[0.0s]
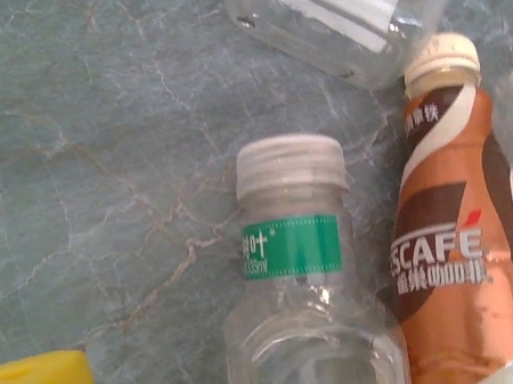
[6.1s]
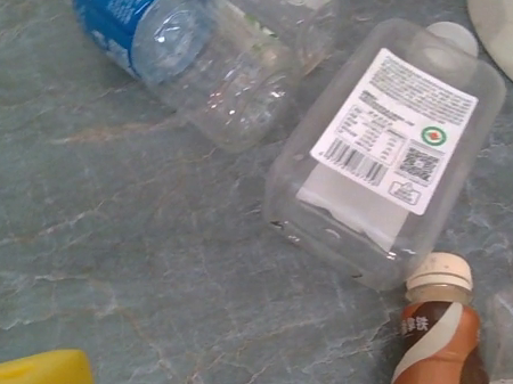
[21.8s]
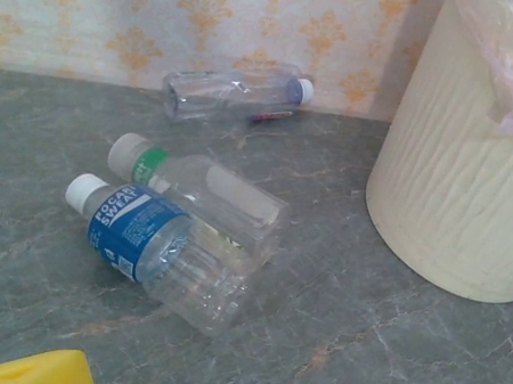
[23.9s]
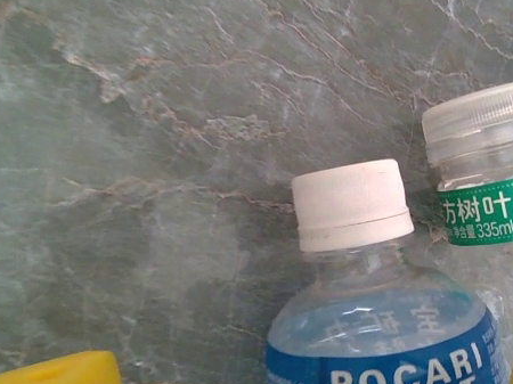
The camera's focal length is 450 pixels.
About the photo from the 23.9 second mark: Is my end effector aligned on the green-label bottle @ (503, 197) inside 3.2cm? No.
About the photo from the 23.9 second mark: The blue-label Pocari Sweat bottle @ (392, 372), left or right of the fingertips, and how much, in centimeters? 1.7cm to the right.
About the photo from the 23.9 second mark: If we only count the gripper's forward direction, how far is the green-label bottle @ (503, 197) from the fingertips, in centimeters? Approximately 5.4cm.
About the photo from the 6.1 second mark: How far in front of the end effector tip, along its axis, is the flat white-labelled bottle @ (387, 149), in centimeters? Approximately 14.4cm.
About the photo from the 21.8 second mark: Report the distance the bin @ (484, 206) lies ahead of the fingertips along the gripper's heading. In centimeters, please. Approximately 26.0cm.
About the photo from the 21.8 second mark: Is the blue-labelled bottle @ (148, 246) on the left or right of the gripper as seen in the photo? Left.
